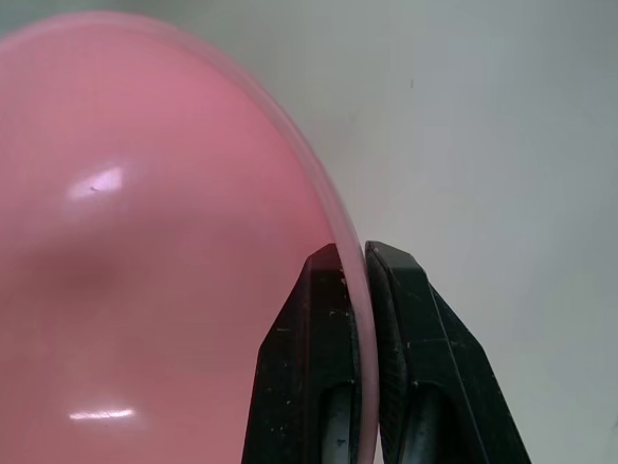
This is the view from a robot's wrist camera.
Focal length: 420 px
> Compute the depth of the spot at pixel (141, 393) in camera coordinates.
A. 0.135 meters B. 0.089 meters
A
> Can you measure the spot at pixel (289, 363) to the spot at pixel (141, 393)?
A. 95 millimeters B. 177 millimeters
A
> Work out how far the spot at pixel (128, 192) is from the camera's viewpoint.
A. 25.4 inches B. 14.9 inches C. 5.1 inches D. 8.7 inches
C
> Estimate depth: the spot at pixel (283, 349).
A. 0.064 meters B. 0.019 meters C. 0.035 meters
A
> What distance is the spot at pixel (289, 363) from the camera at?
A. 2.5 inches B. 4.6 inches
A
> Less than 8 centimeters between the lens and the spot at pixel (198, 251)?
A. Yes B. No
B
